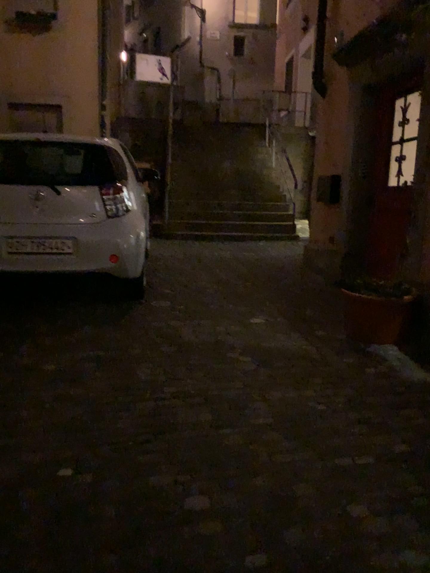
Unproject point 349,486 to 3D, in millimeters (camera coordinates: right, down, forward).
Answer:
(549, 834, 1919)

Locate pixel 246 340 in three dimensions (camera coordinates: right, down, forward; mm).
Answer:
(231, 429, 3383)

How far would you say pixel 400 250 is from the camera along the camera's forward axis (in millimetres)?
3859

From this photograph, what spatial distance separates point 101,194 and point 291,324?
187cm

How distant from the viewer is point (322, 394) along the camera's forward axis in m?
2.65

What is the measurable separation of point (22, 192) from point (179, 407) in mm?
2283

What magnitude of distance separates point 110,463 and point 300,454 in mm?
834

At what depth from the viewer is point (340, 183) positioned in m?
4.95

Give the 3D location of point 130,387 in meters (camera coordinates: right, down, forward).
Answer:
(-0.48, 0.61, 2.69)

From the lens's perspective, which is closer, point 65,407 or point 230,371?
point 65,407

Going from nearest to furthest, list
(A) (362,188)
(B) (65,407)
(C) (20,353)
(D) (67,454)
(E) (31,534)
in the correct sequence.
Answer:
(E) (31,534) → (D) (67,454) → (B) (65,407) → (C) (20,353) → (A) (362,188)

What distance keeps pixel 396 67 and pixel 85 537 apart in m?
4.08

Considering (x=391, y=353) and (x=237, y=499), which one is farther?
(x=391, y=353)

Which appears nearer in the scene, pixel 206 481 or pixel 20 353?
pixel 206 481

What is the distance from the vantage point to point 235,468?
201cm

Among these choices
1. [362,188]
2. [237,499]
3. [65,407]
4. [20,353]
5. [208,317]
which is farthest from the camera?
[362,188]

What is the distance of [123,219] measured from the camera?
3.92 metres

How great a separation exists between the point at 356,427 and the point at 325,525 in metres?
0.71

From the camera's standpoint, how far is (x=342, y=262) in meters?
4.90

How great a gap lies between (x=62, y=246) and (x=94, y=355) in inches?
46.0

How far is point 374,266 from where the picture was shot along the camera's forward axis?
373cm

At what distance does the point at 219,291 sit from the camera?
4508 mm

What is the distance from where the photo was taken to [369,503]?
1822 millimetres
